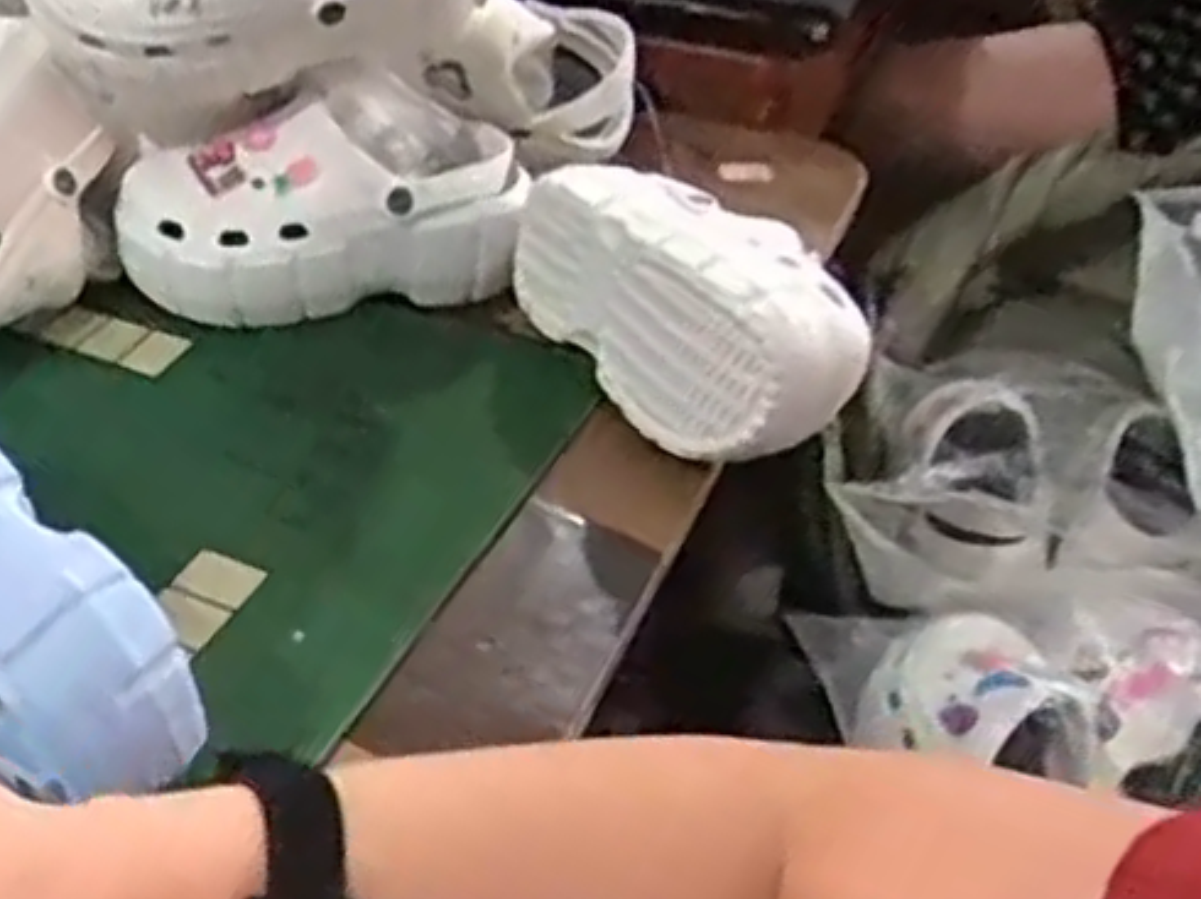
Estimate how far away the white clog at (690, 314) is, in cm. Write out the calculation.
Edge pixels: (554, 171), (819, 434)
True size ~ 20.0 cm
Apparent size = sqrt((819 - 554)**2 + (434 - 171)**2) = 373 px
Focal length ~ 1430 px
Depth = focal length * true size / apparent size = 1430 * 20.0 / 373 = 76.7 cm
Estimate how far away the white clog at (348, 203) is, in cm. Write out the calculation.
Edge pixels: (112, 226), (529, 179)
True size ~ 24.9 cm
Apparent size = sqrt((529 - 112)**2 + (226 - 179)**2) = 420 px
Depth = focal length * true size / apparent size = 1430 * 24.9 / 420 = 84.8 cm
